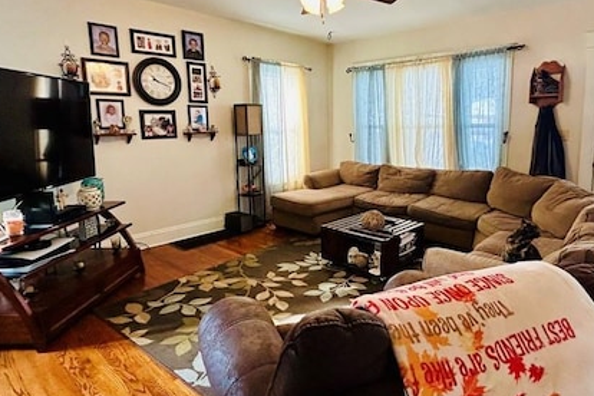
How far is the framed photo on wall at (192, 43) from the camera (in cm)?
417.2
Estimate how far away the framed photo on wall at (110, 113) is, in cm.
359.4
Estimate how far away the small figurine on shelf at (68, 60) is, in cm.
331.4
